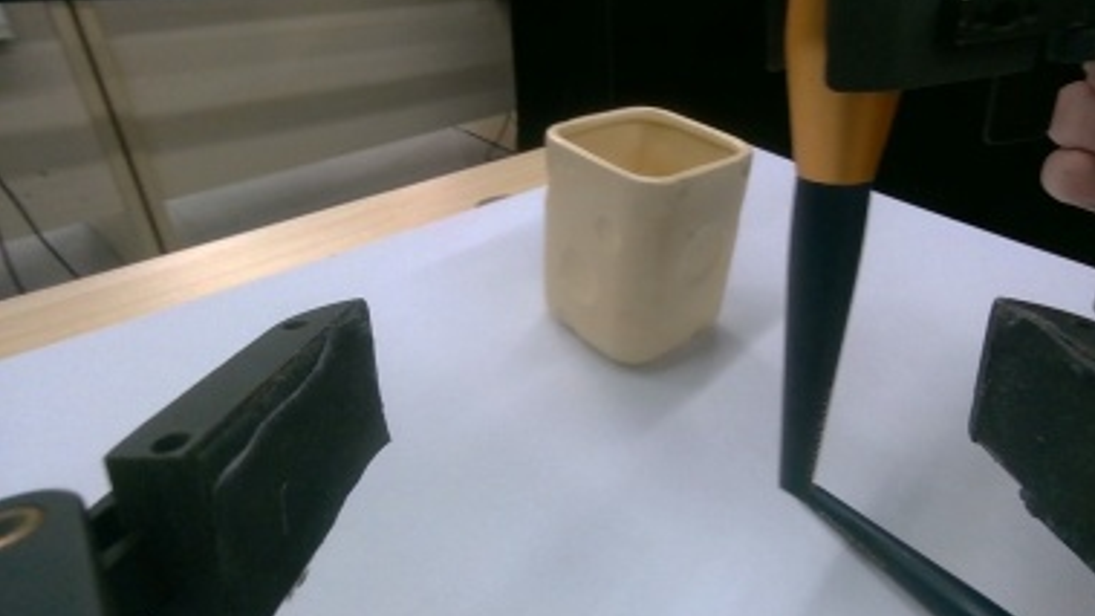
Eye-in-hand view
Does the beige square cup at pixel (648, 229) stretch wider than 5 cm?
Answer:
yes
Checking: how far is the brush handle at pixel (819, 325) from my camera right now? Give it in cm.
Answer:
15.9
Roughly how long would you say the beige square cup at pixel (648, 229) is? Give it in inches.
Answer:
5.4
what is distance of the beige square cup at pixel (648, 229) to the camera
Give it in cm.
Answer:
27.8
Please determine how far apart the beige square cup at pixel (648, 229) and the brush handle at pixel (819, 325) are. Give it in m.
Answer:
0.130
